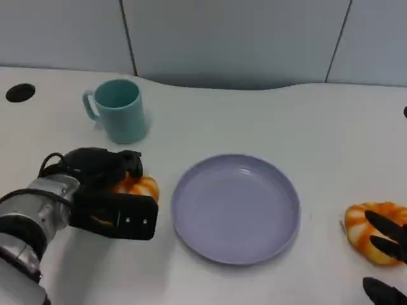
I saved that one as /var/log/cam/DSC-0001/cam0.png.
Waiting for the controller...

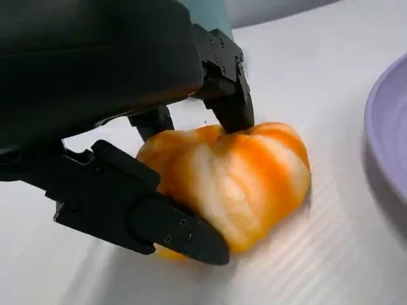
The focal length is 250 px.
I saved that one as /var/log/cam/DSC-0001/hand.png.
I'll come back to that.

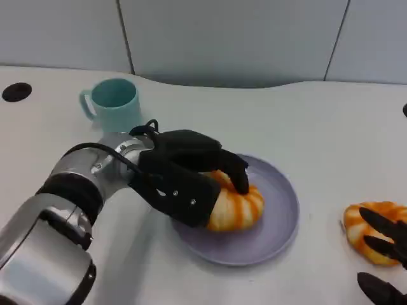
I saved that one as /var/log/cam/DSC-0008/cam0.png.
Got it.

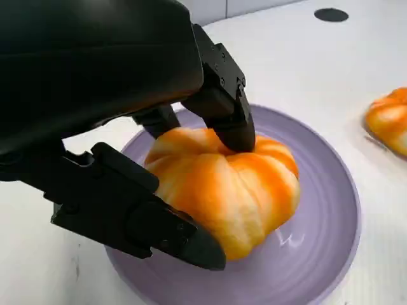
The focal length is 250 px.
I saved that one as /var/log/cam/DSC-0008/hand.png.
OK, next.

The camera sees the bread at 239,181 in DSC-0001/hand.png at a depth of 0.11 m.
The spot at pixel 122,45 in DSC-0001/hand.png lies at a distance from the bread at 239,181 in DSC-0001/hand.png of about 0.07 m.
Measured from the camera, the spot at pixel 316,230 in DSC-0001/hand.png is 0.12 m away.
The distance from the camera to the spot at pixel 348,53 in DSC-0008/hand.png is 0.34 m.
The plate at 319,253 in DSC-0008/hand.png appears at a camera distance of 0.18 m.
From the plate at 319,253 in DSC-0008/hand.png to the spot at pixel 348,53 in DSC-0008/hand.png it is 0.29 m.
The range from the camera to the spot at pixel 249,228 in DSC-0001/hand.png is 0.11 m.
